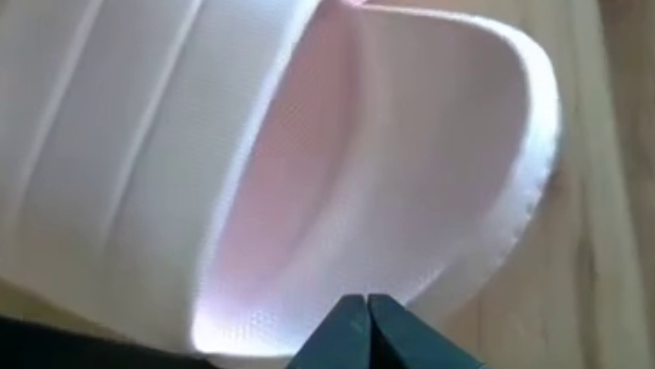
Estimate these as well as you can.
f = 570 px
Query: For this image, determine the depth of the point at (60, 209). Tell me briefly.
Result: Estimated at 118 mm.
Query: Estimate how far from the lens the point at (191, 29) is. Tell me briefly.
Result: Approximately 118 mm.
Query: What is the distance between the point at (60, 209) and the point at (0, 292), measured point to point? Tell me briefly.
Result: About 107 mm, straight-line.
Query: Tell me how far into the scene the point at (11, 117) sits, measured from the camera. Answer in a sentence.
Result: I'd estimate 122 mm.
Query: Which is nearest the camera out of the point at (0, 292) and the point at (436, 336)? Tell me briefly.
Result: The point at (436, 336), by the look of it.
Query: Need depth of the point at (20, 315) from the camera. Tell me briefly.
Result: 191 mm or so.
